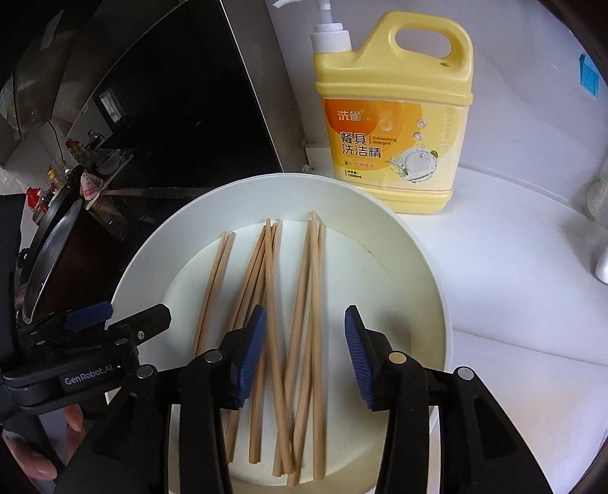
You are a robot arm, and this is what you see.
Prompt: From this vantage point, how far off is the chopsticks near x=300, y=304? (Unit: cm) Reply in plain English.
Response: 19.6cm, roughly.

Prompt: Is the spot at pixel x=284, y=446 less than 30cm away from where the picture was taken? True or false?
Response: true

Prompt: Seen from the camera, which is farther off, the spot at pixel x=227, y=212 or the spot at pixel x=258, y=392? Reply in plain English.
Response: Looks like the spot at pixel x=227, y=212.

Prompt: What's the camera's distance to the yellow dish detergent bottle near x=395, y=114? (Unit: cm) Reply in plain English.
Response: Maybe 15.5cm.

